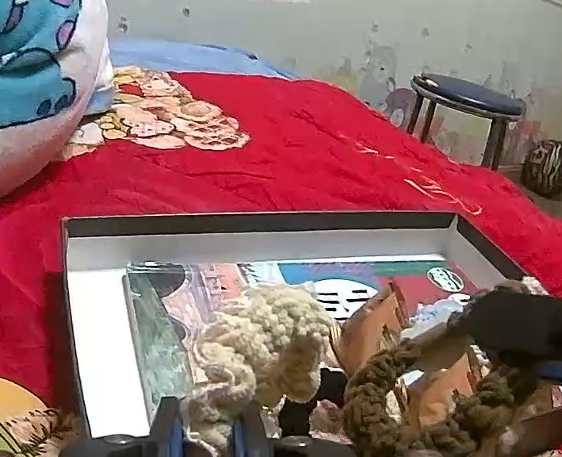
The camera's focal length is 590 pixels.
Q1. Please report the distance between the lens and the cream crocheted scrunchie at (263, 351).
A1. 5.8 inches.

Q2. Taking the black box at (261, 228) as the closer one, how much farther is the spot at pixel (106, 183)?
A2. 3.3 inches.

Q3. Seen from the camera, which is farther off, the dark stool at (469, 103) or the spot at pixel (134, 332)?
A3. The dark stool at (469, 103).

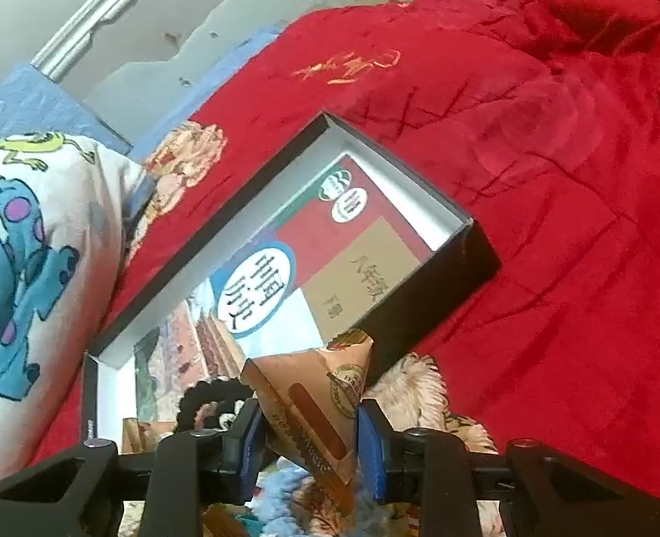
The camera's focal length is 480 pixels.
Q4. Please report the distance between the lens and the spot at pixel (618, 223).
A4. 7.8 inches.

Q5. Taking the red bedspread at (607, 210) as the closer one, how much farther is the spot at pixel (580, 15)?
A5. 2.5 inches.

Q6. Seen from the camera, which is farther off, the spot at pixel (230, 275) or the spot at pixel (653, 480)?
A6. The spot at pixel (230, 275).

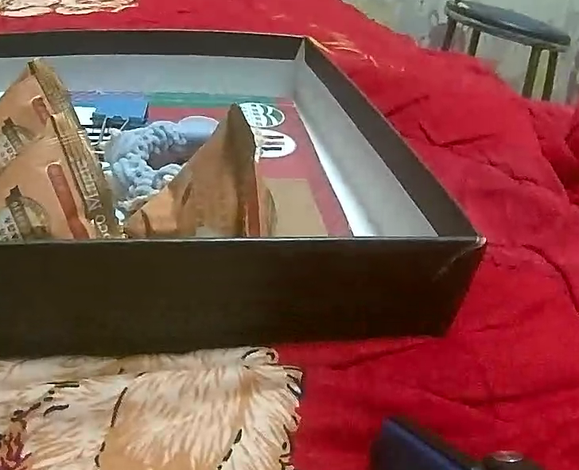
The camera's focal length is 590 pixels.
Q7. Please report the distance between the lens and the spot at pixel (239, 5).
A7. 22.9 inches.

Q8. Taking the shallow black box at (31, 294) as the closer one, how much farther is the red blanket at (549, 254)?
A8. 3.6 inches.

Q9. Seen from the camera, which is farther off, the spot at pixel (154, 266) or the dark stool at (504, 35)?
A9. The dark stool at (504, 35).

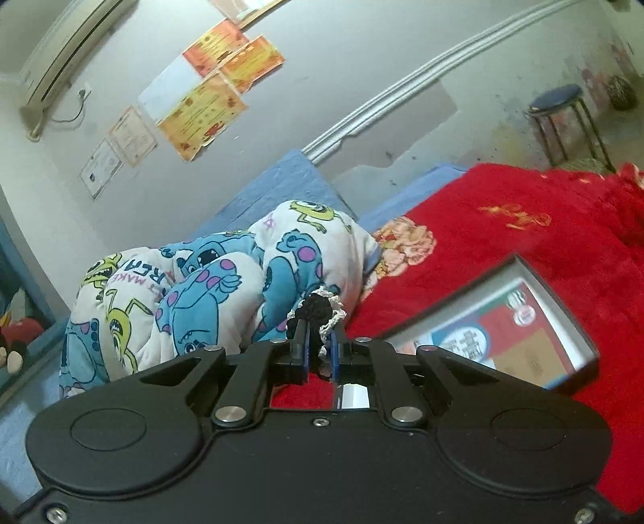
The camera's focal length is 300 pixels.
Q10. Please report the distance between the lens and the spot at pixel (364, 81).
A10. 46.0 inches.

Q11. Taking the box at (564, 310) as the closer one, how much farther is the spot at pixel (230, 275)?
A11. 15.2 inches.

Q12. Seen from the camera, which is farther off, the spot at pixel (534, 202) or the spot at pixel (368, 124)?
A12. The spot at pixel (368, 124).

